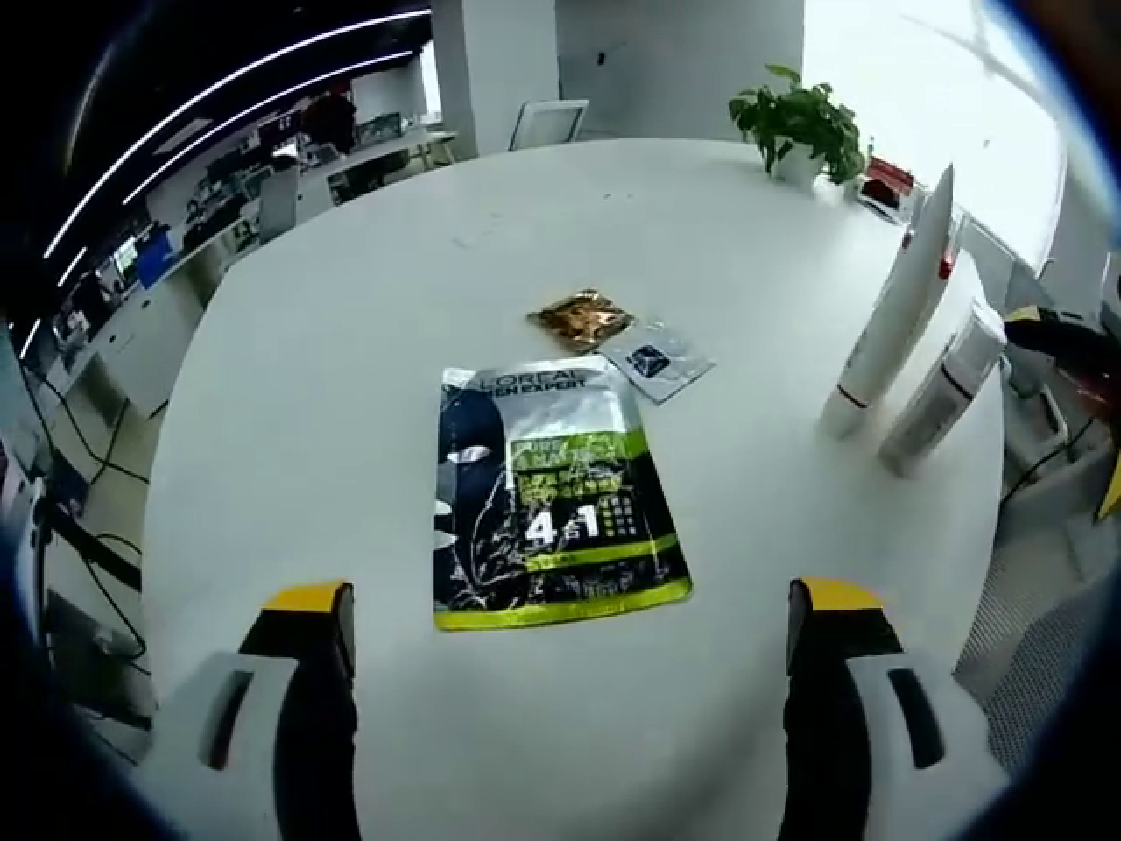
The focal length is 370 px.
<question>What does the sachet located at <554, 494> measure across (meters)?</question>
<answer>roughly 0.116 m</answer>
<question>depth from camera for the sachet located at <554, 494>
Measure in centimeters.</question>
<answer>It's 18.4 cm away.</answer>
